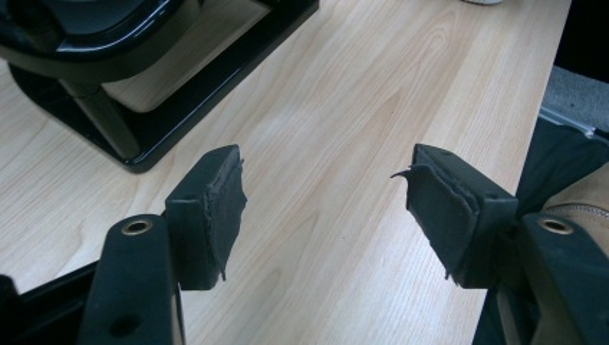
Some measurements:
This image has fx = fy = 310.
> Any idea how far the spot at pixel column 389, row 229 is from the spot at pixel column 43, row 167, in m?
Around 0.261 meters, point to point.
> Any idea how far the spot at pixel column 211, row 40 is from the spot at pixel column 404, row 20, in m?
Around 0.209 meters, point to point.
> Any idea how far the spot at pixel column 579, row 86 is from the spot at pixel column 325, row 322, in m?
Around 1.591 meters, point to point.
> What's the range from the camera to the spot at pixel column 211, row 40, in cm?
Somewhere near 30.9 centimeters.
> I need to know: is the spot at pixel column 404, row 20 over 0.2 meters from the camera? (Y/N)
Y
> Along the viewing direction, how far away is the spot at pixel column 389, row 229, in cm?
That's 22.6 centimeters.
